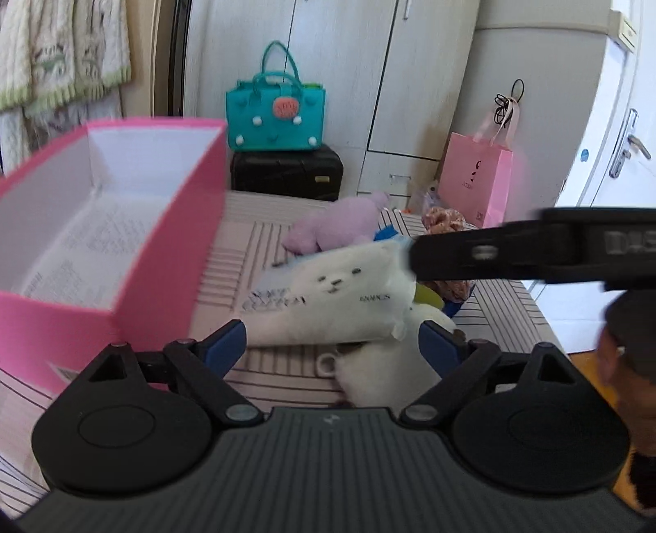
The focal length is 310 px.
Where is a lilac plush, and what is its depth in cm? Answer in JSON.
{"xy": [340, 226], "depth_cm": 29.4}
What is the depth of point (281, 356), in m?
0.22
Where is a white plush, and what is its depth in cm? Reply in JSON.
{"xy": [381, 369], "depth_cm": 16.3}
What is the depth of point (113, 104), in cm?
84.3
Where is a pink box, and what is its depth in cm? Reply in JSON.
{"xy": [111, 230], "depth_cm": 28.4}
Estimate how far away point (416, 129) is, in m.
1.12
